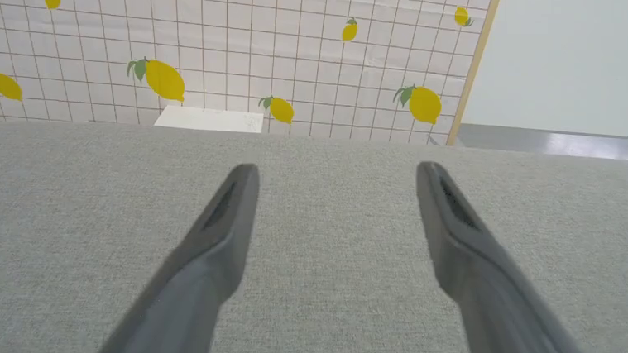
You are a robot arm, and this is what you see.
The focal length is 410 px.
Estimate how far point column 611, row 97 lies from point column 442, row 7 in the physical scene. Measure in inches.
I get 27.8 inches.
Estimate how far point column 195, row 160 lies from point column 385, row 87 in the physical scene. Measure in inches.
I get 24.9 inches.
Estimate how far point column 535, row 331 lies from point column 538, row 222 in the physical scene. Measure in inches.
I get 11.9 inches.
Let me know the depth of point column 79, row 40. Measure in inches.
It's about 31.8 inches away.
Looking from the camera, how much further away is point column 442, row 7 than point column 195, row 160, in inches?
by 17.6 inches
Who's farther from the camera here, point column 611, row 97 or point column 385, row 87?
That would be point column 611, row 97.
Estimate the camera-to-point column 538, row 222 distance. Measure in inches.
It's roughly 12.9 inches from the lens.
